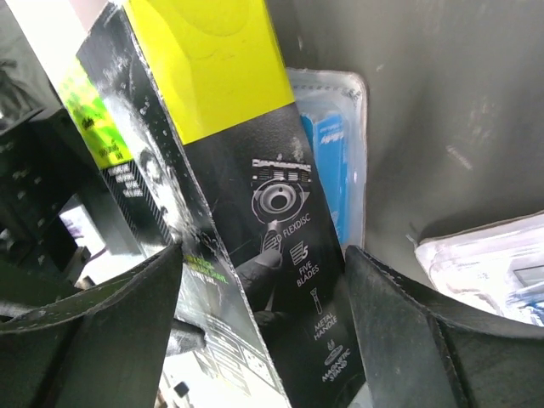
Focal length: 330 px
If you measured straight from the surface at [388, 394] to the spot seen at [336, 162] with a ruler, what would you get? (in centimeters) 8.6
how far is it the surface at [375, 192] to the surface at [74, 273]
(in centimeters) 18.0
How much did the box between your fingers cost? I can't tell what the box cost from the photo.
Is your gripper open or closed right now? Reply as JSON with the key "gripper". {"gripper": "open"}
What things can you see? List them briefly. Printed boxes, clear plastic packaging, a grey surface, gripper fingers
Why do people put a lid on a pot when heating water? A lid traps heat and steam, so the water boils faster.
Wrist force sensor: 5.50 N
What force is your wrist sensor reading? 5.50 N
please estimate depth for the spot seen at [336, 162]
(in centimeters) 14.1
